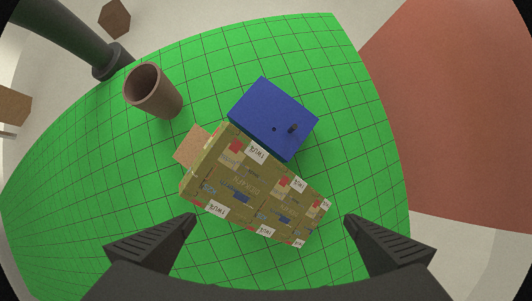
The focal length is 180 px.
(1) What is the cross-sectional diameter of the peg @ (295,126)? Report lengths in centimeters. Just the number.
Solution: 0.7
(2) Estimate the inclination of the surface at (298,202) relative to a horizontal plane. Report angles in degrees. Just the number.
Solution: 27
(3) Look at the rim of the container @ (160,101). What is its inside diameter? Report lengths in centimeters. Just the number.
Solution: 5.0
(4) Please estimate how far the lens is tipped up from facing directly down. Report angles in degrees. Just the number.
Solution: 7
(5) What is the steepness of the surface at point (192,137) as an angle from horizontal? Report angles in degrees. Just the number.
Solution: 0
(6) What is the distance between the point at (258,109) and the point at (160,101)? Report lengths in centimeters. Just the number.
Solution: 12.4
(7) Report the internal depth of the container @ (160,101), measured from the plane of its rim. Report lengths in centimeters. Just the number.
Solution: 8.4
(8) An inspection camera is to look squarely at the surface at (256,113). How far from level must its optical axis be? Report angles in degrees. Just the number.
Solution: 90
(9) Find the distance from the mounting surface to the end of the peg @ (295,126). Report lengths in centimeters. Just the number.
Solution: 2.7
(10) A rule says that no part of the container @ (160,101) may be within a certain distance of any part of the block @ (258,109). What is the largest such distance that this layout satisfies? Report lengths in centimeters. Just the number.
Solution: 8.0
